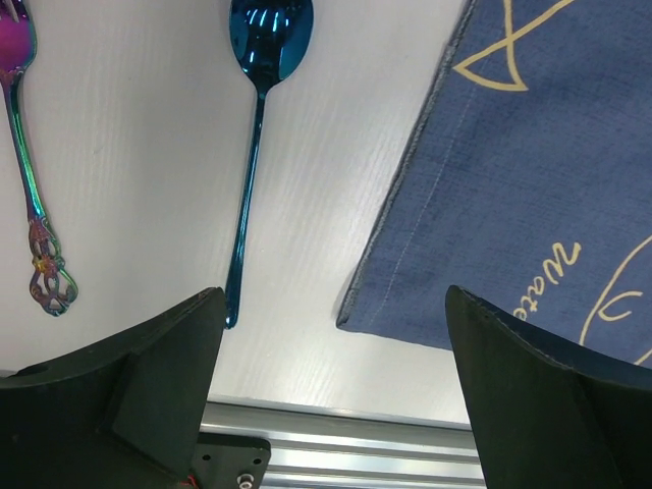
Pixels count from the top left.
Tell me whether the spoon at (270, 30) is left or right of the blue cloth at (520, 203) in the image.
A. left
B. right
A
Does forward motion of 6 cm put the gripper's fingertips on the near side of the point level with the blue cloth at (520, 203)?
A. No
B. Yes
B
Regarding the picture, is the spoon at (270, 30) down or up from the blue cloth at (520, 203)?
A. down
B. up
B
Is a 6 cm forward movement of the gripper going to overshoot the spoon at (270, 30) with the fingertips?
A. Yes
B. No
B
